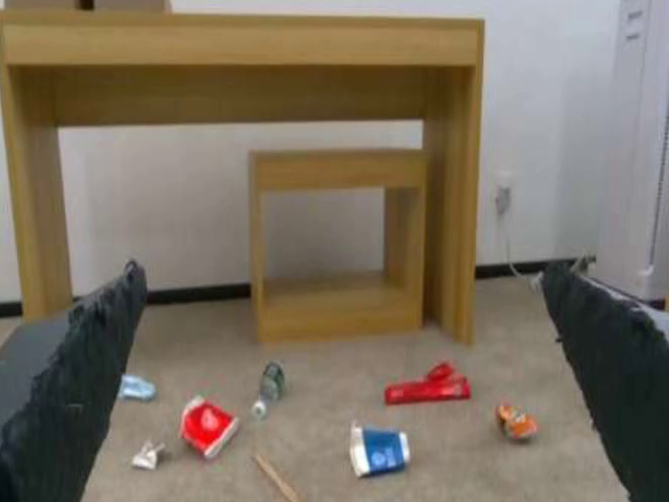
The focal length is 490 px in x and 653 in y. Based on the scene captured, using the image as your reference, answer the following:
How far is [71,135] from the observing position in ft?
6.00

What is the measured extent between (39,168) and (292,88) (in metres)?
0.83

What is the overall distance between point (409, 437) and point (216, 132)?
1.26 meters

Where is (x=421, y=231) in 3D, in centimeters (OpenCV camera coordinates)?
(29.4, -4.7, 168.2)

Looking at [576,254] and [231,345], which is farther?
[576,254]

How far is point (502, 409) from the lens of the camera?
113.5 centimetres

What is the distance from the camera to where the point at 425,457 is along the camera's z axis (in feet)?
3.47

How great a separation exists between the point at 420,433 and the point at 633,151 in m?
1.31

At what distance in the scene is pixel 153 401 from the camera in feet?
4.10

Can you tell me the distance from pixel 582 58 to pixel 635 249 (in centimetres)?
76.4

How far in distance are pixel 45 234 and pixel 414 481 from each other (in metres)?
1.18

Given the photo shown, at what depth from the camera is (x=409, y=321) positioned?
1708 millimetres

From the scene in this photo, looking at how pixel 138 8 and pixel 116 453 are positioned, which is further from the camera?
pixel 138 8

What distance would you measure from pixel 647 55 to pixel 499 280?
850 millimetres

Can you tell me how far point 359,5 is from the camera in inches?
79.31

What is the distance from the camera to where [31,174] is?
1.31 metres

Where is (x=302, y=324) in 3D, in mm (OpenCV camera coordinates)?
(-110, 187, 1619)

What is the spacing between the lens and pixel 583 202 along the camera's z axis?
2374mm

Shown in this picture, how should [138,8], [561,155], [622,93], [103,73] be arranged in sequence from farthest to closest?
[561,155]
[622,93]
[103,73]
[138,8]

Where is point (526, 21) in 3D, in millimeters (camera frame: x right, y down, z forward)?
(835, -749, 2189)

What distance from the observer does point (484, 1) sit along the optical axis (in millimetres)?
2136

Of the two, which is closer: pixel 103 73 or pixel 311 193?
pixel 103 73

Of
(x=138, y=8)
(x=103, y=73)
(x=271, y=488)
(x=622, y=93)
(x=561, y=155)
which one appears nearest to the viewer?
(x=271, y=488)
